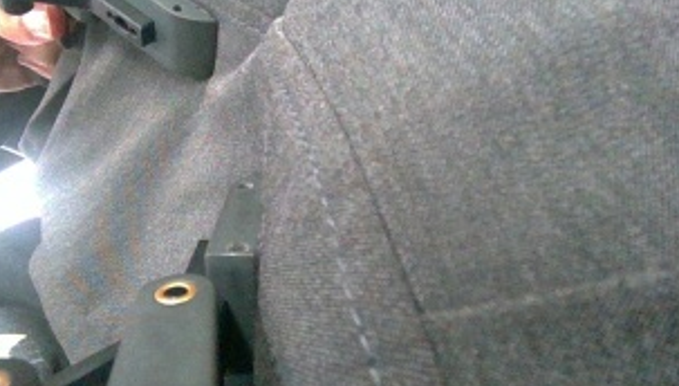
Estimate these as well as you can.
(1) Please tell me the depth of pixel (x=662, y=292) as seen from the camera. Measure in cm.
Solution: About 5.6 centimetres from the camera.
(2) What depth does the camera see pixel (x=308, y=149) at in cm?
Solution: 7.8 centimetres from the camera.
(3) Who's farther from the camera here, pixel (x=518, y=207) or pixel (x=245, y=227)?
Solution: Looks like pixel (x=245, y=227).
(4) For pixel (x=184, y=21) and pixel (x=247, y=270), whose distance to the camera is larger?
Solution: Pixel (x=184, y=21) is further away.
